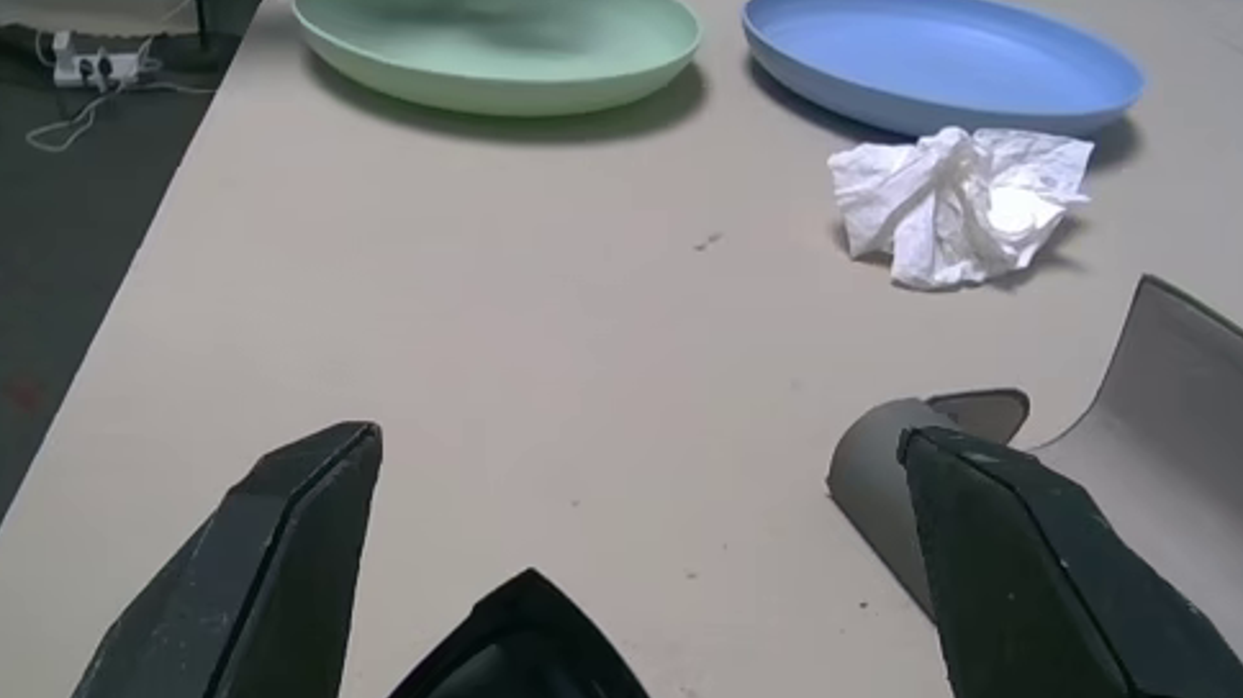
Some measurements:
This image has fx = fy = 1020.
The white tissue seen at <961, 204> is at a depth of 0.344 m.
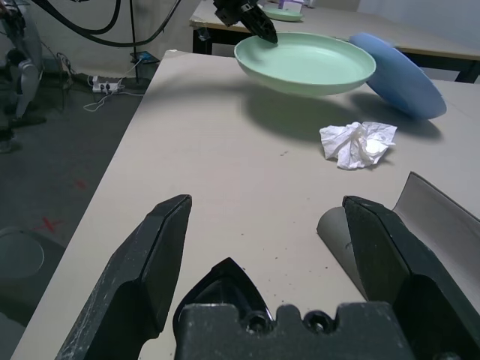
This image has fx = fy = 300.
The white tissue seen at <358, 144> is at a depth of 0.345 m.
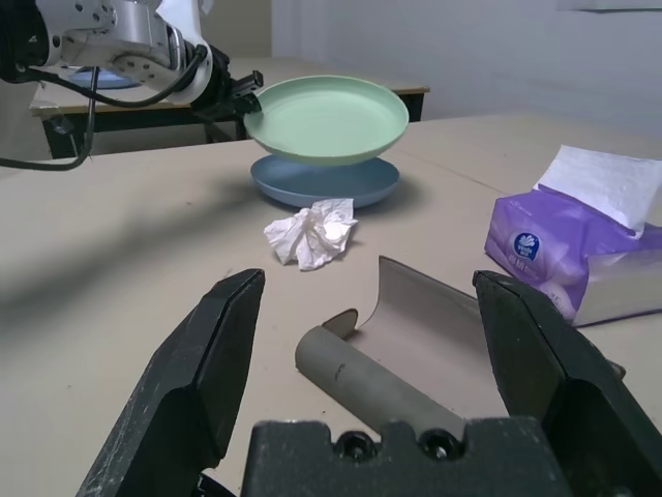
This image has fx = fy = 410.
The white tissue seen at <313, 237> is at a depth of 0.374 m.
